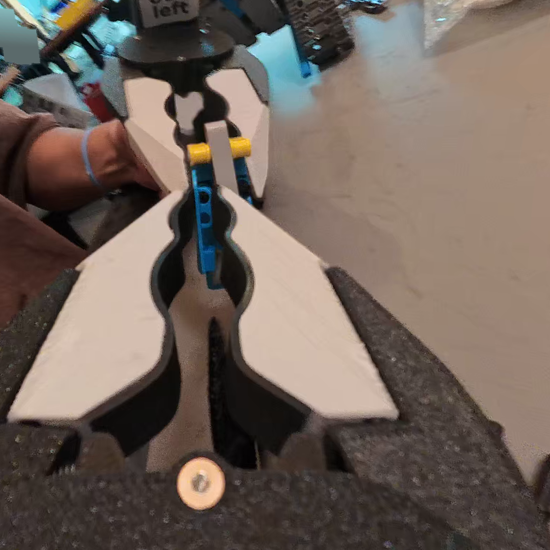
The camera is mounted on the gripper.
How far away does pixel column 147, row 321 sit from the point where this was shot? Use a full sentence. The z-distance from the camera to pixel column 147, row 321 is 79 millimetres.
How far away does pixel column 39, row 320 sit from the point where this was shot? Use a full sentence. The z-distance from the camera to pixel column 39, row 320 is 75 millimetres.
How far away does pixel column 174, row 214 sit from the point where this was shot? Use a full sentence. The z-distance from the camera to pixel column 174, row 214 is 111 millimetres.
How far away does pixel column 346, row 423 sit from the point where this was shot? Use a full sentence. The z-distance from the camera to pixel column 346, row 423 is 69 millimetres.
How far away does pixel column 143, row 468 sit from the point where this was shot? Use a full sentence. The z-distance from the camera to pixel column 143, row 468 is 209 millimetres.
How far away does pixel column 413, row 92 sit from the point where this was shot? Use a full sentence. The z-distance from the camera to pixel column 413, row 92 is 277 millimetres.
